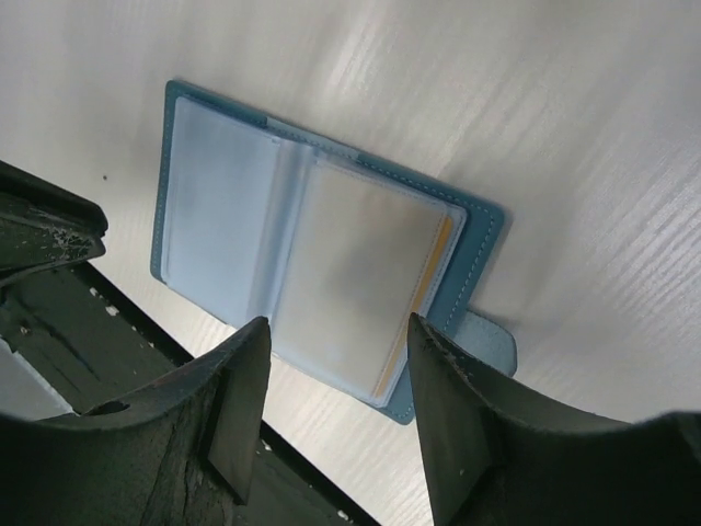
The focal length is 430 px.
Estimate the camera's range to the spot at pixel 579,192. Report lengths in cm. 13.3 centimeters
Which one is more distant from the lens: the spot at pixel 436,133 or the spot at pixel 584,32? the spot at pixel 436,133
Determine whether the spot at pixel 272,468 is located at a distance greater than 10 centimeters from the camera. yes
What distance is the spot at pixel 76,224 from the camera at, in cm? 15.8 centimeters
depth of the spot at pixel 33,78
Report lengths in cm. 23.8 centimeters
Let me know the depth of the spot at pixel 192,449. Report lengths in cm. 7.1 centimeters
